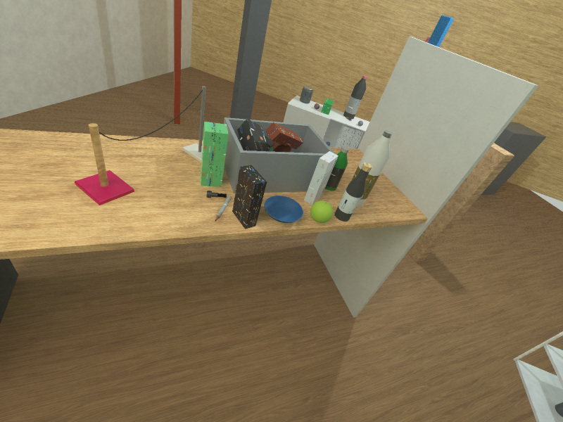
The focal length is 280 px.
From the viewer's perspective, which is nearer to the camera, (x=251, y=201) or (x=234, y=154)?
(x=251, y=201)

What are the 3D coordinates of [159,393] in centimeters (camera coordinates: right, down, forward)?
(-52.2, 78.0, 119.7)

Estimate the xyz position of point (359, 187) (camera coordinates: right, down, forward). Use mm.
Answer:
(268, -81, 958)

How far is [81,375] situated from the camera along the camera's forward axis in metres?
1.18

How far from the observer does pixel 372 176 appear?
1.05 meters

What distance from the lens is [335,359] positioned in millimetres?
1494

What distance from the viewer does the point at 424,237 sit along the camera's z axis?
7.086 feet

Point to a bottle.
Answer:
(338, 169)

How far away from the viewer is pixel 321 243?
79.64 inches

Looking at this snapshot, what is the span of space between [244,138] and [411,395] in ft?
4.99

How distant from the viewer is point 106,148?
1.04 metres

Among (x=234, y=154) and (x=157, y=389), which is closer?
(x=234, y=154)

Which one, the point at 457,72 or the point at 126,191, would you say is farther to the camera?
the point at 457,72

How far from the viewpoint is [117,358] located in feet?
4.12

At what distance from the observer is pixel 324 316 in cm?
167.5

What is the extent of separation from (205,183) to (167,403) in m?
0.95

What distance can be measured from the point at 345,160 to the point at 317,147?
0.13 metres

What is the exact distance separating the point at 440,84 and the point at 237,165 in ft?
2.91

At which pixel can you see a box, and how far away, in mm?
[248, 196], 827 mm
